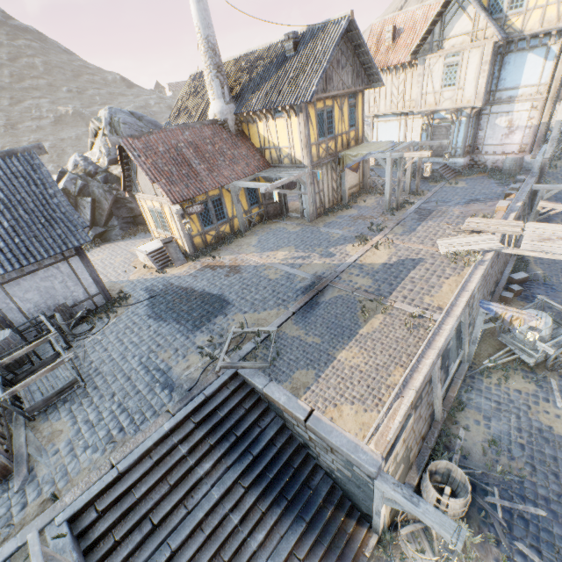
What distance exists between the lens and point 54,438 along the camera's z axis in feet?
22.7

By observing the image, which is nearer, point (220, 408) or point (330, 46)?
point (220, 408)

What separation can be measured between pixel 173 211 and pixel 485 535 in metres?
15.2

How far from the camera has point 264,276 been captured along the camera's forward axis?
11.9m

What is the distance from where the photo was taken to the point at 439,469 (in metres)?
7.46

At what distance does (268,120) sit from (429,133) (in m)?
12.0

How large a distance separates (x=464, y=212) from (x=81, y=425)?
682 inches

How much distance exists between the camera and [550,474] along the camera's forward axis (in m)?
7.46

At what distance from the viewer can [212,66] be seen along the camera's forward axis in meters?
14.5

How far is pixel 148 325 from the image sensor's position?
33.6 ft

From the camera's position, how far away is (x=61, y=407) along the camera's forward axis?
7.72 meters

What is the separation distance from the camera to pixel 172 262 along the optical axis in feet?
46.4

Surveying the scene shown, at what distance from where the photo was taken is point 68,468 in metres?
6.25

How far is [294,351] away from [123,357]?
5.53m

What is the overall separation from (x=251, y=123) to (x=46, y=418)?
51.6 feet

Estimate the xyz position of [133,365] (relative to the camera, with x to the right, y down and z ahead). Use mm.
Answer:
(-4546, 2603, 8633)

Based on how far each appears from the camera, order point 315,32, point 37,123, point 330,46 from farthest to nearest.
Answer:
point 37,123, point 315,32, point 330,46

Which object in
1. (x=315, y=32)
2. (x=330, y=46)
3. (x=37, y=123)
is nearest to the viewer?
(x=330, y=46)

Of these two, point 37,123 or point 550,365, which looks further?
point 37,123

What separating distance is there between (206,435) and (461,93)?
22.4 m

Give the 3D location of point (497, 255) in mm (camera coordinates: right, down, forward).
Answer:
(9629, -1152, 12500)

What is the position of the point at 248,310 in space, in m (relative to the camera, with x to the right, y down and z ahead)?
(-1.18, 1.06, 10.08)

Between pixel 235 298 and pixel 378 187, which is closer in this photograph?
pixel 235 298
